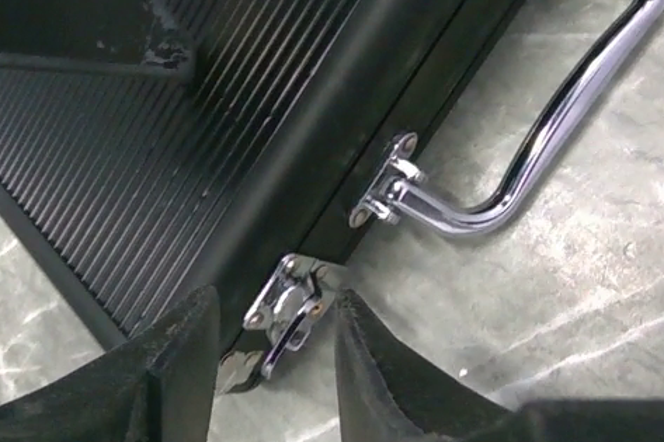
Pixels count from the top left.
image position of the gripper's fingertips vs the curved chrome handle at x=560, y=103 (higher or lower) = lower
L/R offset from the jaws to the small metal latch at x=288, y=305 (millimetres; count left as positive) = -3
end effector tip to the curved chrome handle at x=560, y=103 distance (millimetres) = 111
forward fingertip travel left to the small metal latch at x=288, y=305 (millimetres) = 25
